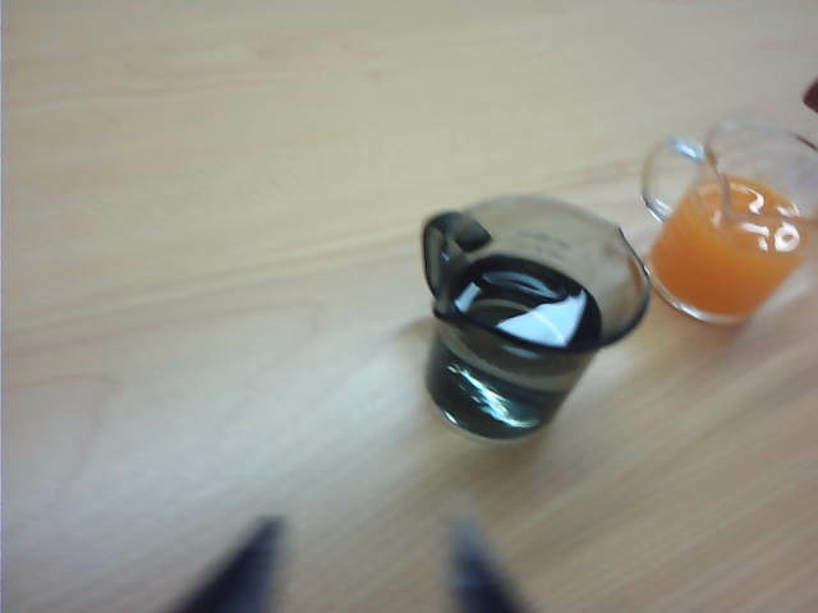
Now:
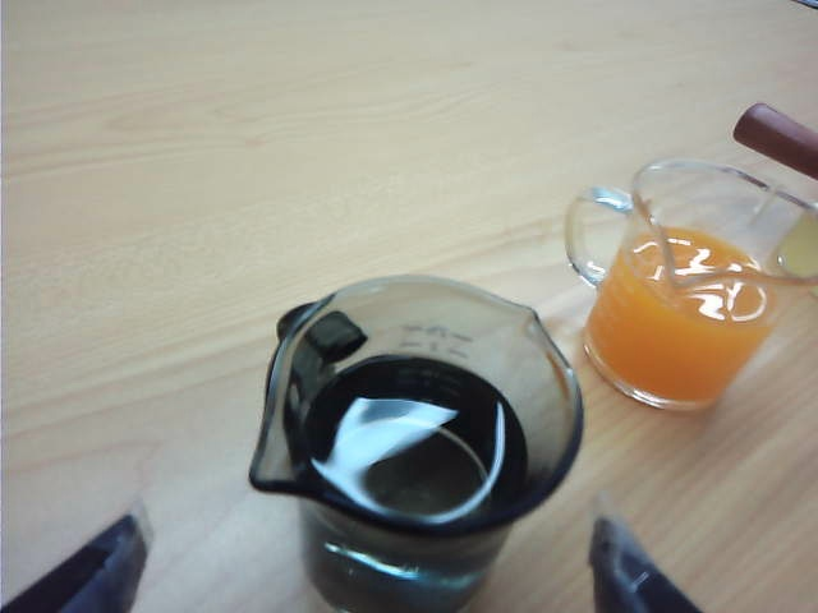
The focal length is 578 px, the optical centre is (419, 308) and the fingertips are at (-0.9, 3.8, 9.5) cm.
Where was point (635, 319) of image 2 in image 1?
[693, 247]
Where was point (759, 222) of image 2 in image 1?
[806, 178]
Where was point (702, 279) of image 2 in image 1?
[752, 218]
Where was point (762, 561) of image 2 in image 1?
[763, 431]
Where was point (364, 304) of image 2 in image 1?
[495, 214]
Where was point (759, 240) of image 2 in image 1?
[804, 192]
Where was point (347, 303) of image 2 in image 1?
[484, 212]
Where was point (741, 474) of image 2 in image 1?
[757, 373]
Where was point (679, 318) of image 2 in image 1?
[728, 247]
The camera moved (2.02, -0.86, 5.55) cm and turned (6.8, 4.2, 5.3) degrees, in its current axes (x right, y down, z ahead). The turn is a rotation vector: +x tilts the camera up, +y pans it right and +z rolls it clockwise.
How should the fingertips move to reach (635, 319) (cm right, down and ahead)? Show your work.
Match in image 1: (693, 247)
Lens distortion: small
Without the rotation = (693, 247) rotated by (-6.8, -4.2, -5.3) degrees = (638, 294)
Parallax in y = 294 - 319 = -25 px
Pixels from centre = 294 - 308 = -14 px
Depth = (focal length · move down - pixels from centre · move ahead) / parallax = (578 · (-0.86) - (-14) · 5.55) / (-25) = (-497.08 - (-77.7)) / (-25) = -419.38 / (-25) = 16.8 cm
Right of the camera = (x - centre x) · depth / focal length = (635 - 419) · 16.8 / 578 = 6.3 cm
Down from the camera = (y - centre y) · depth / focal length = (319 - 308) · 16.8 / 578 = 0.3 cm
Offset = (right, down, depth) - fingertips = (6.3, 0.3, 16.8) - (-0.9, 3.8, 9.5) = (7.2, -3.5, 7.3) cm
Would the fingertips close on that exact spot? no
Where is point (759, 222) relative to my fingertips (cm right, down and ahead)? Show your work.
Match in image 1: (806, 178)
Lens distortion: small
Without the rotation = (806, 178) rotated by (-6.8, -4.2, -5.3) degrees = (730, 222)
Parallax in x = 730 - 759 = -29 px
Pixels from centre = 730 - 419 = 311 px
Depth = (focal length · move right - pixels from centre · move ahead) / parallax = (578 · 2.02 - 311 · 5.55) / (-29) = (1167.56 - 1726.05) / (-29) = -558.49 / (-29) = 19.3 cm
Right of the camera ≈ 11.2 cm
Down from the camera ≈ -2.8 cm
Offset = (right, down, depth) - fingertips = (11.2, -2.8, 19.3) - (-0.9, 3.8, 9.5) = (12.1, -6.6, 9.8) cm
Would the fingertips close on that exact spot? no
